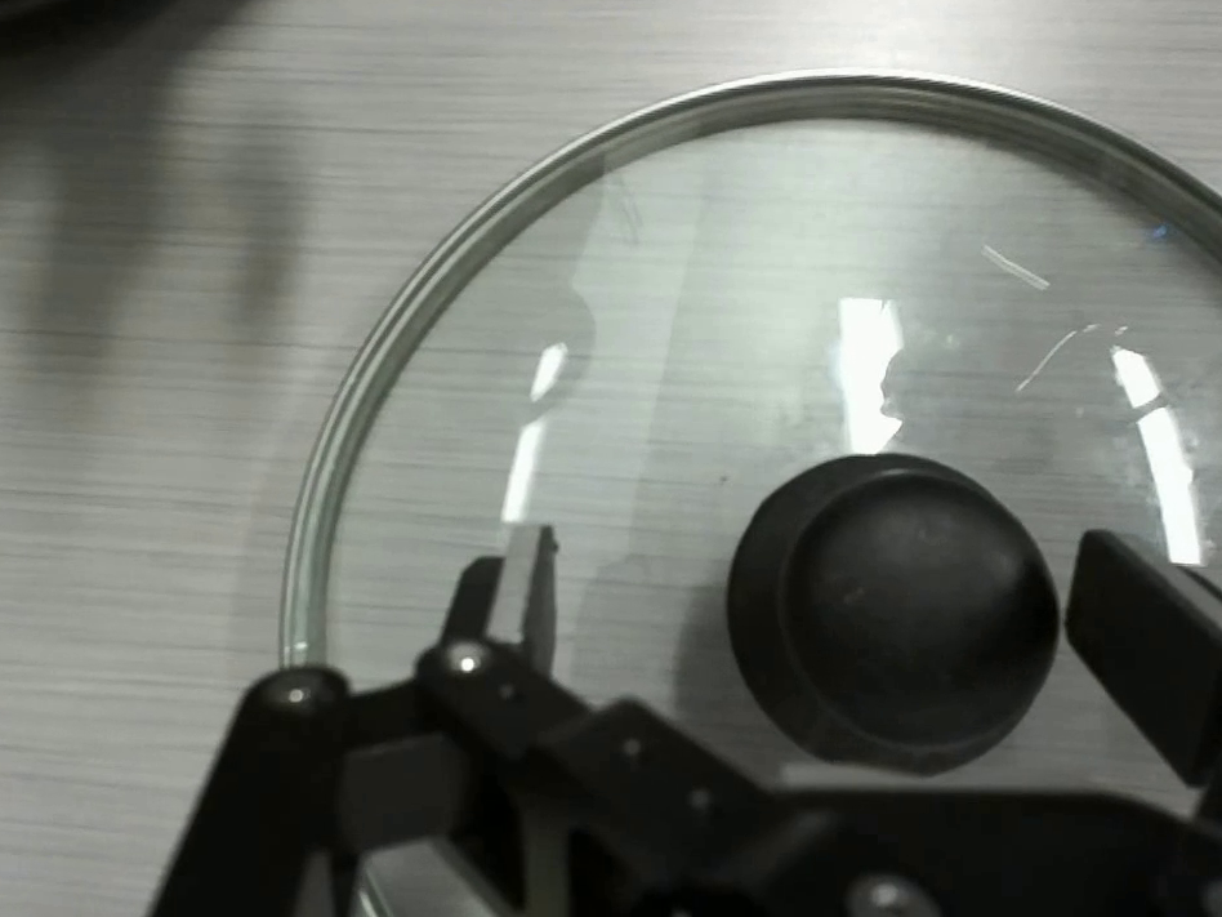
A scan reads the image's pixels row by row starting from the top. Which does it reach first, the dark knob or the lid? Return JSON.
Answer:
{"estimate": "the lid"}
Where should a highlight box go to cover the lid, right or left? Return JSON.
Answer:
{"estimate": "right"}
